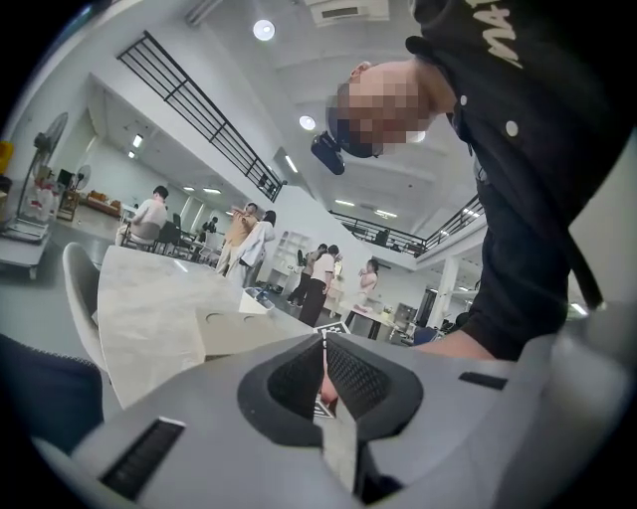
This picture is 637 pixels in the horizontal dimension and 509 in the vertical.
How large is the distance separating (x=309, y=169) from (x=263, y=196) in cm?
339.4

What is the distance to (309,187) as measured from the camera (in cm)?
783.1

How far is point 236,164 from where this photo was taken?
3849 millimetres

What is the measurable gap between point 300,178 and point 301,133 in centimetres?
249.9

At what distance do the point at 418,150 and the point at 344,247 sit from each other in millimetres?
4523

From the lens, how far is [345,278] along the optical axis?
4.364 metres

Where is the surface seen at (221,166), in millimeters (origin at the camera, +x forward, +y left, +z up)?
(3299, 2667, 2450)

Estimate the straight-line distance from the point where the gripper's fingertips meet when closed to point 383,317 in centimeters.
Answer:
215.4

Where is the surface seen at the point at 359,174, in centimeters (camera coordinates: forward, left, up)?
(657.4, -194.4, 394.9)

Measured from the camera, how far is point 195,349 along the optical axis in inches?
10.07

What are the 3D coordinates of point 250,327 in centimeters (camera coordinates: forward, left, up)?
(39.8, 20.5, -21.3)

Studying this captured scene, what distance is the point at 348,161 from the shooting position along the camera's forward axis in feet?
20.181

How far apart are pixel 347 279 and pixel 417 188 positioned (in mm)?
5299

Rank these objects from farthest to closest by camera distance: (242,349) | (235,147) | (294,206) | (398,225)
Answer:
(398,225), (294,206), (235,147), (242,349)

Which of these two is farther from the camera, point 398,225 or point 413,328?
point 398,225

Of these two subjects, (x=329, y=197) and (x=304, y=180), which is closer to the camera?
(x=304, y=180)

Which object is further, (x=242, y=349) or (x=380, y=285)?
(x=380, y=285)

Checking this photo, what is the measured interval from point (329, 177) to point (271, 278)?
6.321 meters

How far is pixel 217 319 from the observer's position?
0.345 m

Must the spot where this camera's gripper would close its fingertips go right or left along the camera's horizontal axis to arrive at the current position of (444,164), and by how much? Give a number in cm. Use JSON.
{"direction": "right", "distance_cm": 454.5}

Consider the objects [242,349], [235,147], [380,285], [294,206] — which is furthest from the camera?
[380,285]

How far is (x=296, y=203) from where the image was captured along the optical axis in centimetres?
525.7

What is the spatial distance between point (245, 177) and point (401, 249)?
6.608 metres

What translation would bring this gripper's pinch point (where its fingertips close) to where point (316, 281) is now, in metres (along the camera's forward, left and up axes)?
(2.575, 0.070, -0.415)

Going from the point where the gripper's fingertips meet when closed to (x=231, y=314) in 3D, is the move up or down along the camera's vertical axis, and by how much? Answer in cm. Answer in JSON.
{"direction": "down", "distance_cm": 13.1}

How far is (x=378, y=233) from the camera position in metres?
6.326

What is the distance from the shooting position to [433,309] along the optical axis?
2.918 m
